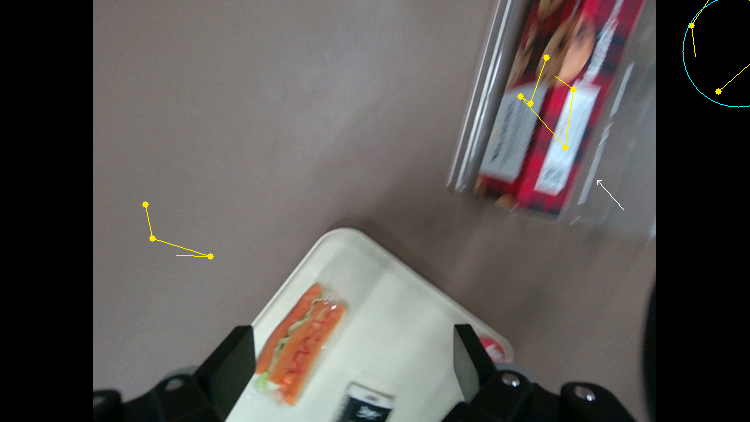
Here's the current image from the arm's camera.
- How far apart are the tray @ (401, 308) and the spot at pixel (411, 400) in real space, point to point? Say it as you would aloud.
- Twelve centimetres.
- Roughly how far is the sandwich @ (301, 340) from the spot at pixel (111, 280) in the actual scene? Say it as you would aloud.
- Twenty-two centimetres.
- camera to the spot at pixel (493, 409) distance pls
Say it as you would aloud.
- Eight centimetres.
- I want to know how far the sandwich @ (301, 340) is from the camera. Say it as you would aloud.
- Thirty-one centimetres.
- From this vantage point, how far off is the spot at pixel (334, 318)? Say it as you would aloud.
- Thirty-five centimetres.
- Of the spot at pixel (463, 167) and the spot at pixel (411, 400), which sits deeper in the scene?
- The spot at pixel (411, 400).
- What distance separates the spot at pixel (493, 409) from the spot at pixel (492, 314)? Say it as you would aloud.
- Thirty-three centimetres.
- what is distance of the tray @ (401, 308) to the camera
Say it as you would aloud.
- Thirty-seven centimetres.
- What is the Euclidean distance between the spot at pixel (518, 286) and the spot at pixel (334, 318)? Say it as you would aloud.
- Twenty-one centimetres.
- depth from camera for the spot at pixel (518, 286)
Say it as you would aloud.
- Thirty-eight centimetres.
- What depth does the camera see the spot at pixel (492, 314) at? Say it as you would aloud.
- Thirty-nine centimetres.
